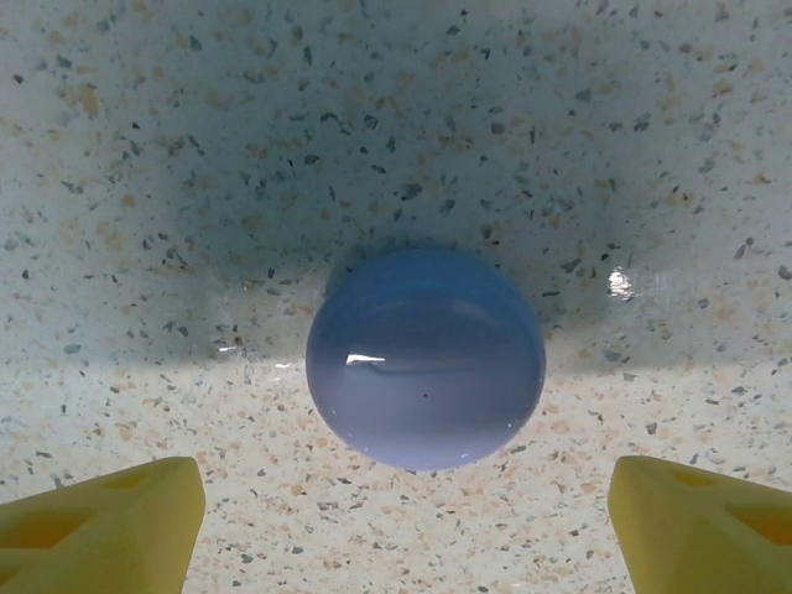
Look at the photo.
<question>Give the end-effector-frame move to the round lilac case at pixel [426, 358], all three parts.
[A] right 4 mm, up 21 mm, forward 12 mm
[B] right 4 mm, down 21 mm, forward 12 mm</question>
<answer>A</answer>
